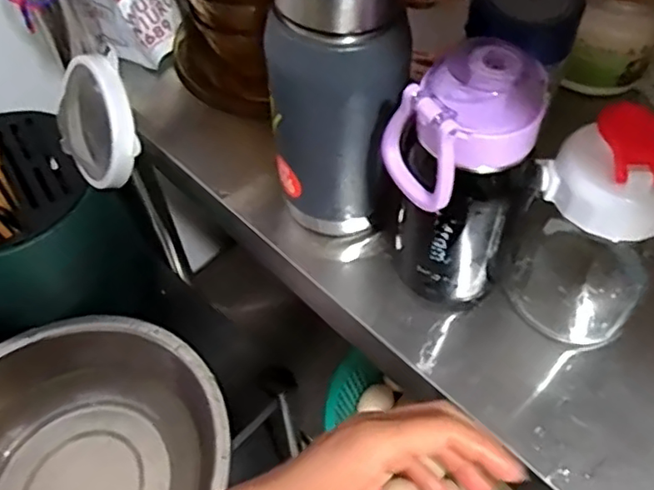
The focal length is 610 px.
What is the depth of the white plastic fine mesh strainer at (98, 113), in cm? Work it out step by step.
Opposite edges: (79, 55), (112, 190)
Real size: about 12.7 cm
Size in pixels = sqrt((112 - 79)^2 + (190 - 55)^2) = 139 px
Depth = focal length * real size / size in pixels = 610 * 12.7 / 139 = 55.7 cm
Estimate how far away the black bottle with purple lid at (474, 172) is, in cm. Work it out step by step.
Opposite edges: (507, 42), (407, 285)
Real size: about 16.8 cm
Size in pixels = sqrt((507 - 407)^2 + (285 - 42)^2) = 263 px
Depth = focal length * real size / size in pixels = 610 * 16.8 / 263 = 39.0 cm
